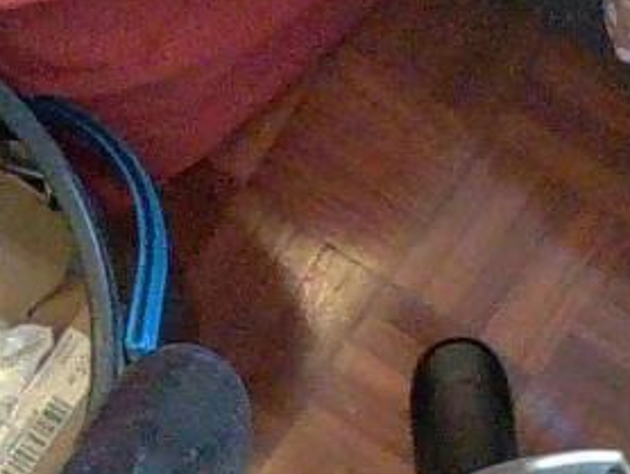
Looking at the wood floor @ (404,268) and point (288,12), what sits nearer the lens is point (288,12).
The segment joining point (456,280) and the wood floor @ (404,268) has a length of 3.8 centimetres.
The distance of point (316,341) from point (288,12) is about 23.2 centimetres.
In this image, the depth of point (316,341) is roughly 65.0 centimetres.
